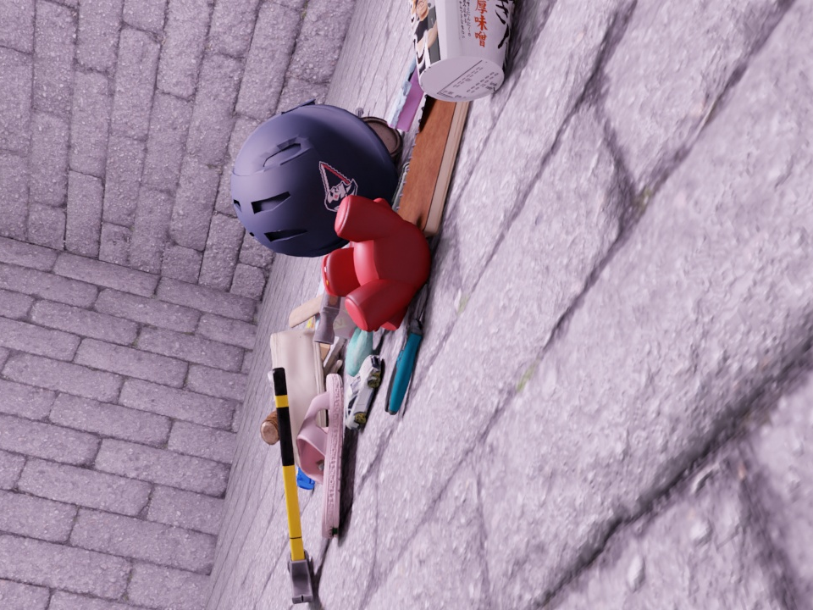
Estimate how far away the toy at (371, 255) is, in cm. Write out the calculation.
Edges: (375, 199), (374, 331)
Real span across the line of sight ≈ 16.1 cm
Span in the image = √((375 - 374)² + (331 - 199)²) = 132 px
Focal length ≈ 780 px
Depth = focal length · real span / span in the image = 780 · 16.1 / 132 = 95.1 cm
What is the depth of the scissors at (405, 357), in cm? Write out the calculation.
Edges: (428, 284), (391, 414)
Real span across the line of sight ≈ 15.1 cm
Span in the image = √((428 - 391)² + (414 - 284)²) = 135 px
Depth = focal length · real span / span in the image = 780 · 15.1 / 135 = 87.2 cm
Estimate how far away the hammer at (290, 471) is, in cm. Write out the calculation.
Edges: (284, 369), (303, 603)
Real span across the line of sight ≈ 31.9 cm
Span in the image = √((303 - 284)² + (603 - 369)²) = 235 px
Depth = focal length · real span / span in the image = 780 · 31.9 / 235 = 105.9 cm
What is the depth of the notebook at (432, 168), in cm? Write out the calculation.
Edges: (458, 102), (426, 235)
Real span across the line of sight ≈ 17.2 cm
Span in the image = √((458 - 426)² + (235 - 102)²) = 137 px
Depth = focal length · real span / span in the image = 780 · 17.2 / 137 = 97.9 cm
